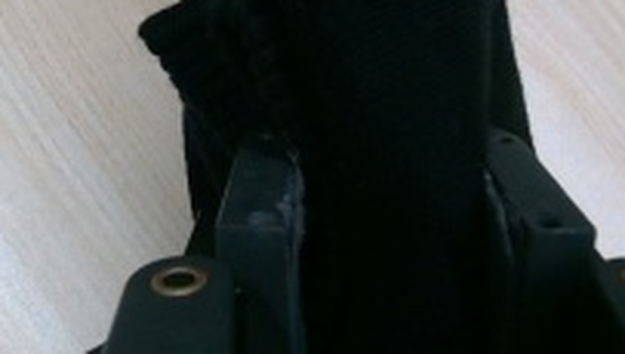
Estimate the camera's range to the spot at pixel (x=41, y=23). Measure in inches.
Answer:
7 in
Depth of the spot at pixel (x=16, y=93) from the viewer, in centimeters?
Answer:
17 cm
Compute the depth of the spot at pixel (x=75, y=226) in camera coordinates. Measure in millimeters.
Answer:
168 mm
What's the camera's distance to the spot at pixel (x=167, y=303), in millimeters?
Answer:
69 mm
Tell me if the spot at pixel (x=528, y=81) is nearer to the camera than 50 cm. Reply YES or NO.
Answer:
YES
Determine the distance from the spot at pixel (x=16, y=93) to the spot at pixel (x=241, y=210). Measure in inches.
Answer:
5 in
